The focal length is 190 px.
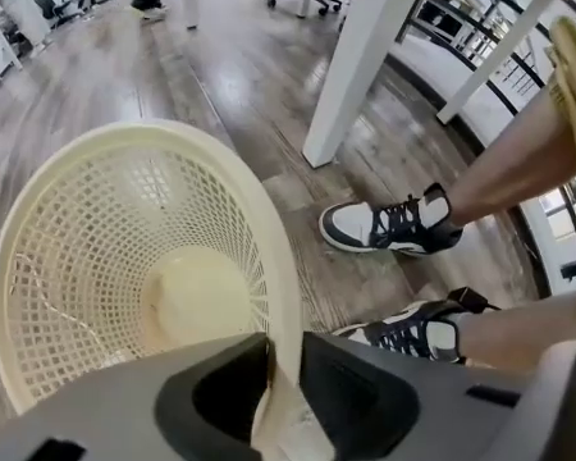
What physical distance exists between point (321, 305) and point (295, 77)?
2.340 ft

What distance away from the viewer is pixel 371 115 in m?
0.558

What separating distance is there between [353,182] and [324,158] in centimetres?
9.5

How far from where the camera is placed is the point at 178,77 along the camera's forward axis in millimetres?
515

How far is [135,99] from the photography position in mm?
461

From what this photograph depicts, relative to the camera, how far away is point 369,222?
34.1 centimetres

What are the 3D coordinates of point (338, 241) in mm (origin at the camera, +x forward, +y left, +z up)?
(359, -96, -20)

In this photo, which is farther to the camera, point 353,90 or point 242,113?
point 242,113

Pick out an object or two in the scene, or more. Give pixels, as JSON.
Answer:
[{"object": "wood floor", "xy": [195, 59]}, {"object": "wastebasket", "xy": [131, 264]}]

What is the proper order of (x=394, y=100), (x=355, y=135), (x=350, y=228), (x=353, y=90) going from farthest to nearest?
(x=394, y=100) → (x=355, y=135) → (x=350, y=228) → (x=353, y=90)

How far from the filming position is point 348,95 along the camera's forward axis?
0.844 feet

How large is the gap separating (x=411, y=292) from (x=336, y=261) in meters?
0.192

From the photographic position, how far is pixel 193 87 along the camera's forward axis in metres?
0.500

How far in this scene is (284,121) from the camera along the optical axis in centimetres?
48.7

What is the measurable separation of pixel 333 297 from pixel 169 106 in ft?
2.173

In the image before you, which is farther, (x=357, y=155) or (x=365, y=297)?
(x=357, y=155)

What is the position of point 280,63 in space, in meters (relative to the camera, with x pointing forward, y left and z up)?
(0.605, 0.023, 0.633)

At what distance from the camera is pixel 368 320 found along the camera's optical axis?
0.339m
